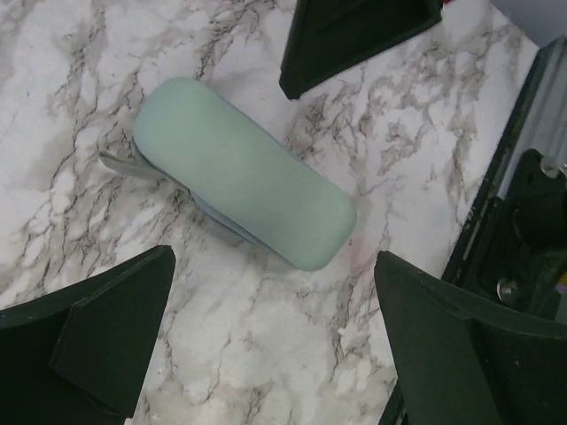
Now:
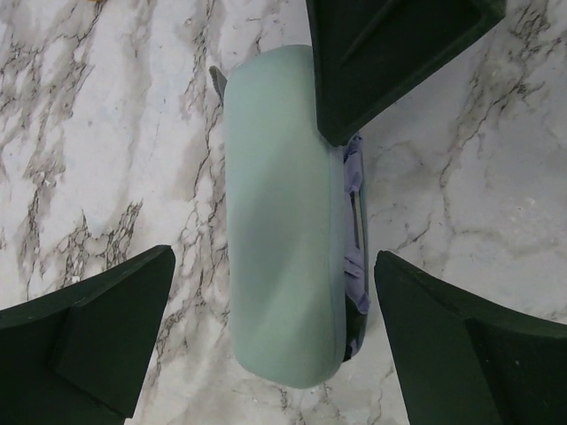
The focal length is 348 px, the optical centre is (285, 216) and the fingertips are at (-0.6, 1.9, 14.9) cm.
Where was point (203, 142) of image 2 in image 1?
[69, 141]
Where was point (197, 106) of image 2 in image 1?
[67, 108]
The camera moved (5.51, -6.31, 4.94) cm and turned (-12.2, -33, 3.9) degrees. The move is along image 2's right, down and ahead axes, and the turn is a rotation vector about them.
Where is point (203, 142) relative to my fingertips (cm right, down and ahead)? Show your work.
Same point in image 1: (69, 141)
Lens distortion: small
Without the rotation = (69, 141) rotated by (12.2, 33, -3.9) degrees = (281, 83)
Parallax in x = 281 - 203 = 78 px
Pixels from centre = 281 - 285 = -4 px
Depth = (focal length · move right - pixels from centre · move ahead) / parallax = (348 · 5.51 - (-4) · 4.94) / 78 = (1917.48 - (-19.76)) / 78 = 1937.24 / 78 = 24.8 cm
Right of the camera = (x - centre x) · depth / focal length = (203 - 285) · 24.8 / 348 = -5.8 cm
Down from the camera = (y - centre y) · depth / focal length = (142 - 216) · 24.8 / 348 = -5.3 cm
From the fingertips = (right, down, depth) - fingertips = (-5.8, -5.3, 24.8) - (-0.6, 1.9, 14.9) = (-5.2, -7.2, 9.9) cm
Is that point where the fingertips would close? no
